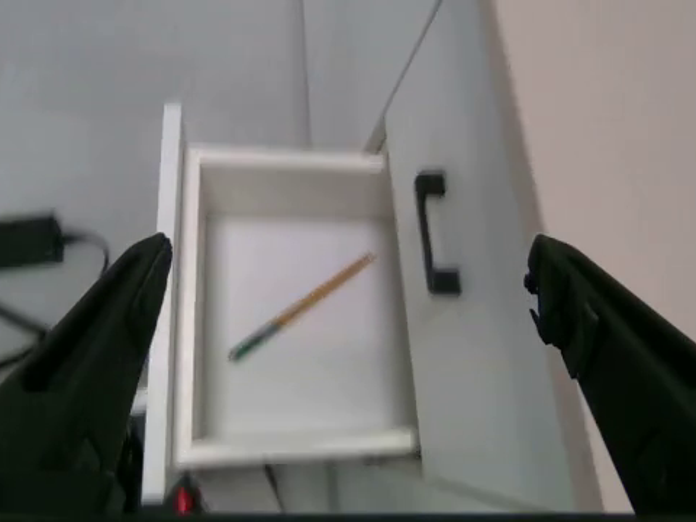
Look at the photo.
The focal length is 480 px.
> Which is closer to the camera if you compare the point at <39, 32> and the point at <486, 412>? Format: JSON
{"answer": "point at <486, 412>"}
> how far between the point at <210, 273> and the point at <18, 122>
I need it in m. Format: JSON
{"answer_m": 0.739}
> The point at <432, 376> is less than 0.2m from camera, true? Format: JSON
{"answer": false}
> What's the straight distance from the point at <39, 32> over to the point at <432, 376>? I need it in m. Format: JSON
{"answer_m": 1.202}
> Say the depth of the point at <210, 273>. I need it in m. Format: JSON
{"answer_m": 0.597}
> how far away is the point at <688, 238> from the camera in this shot
I need it in m. Format: JSON
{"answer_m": 0.241}
> Do you think the point at <508, 102> or the point at <18, 122> is closer to the camera? Format: JSON
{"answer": "point at <508, 102>"}
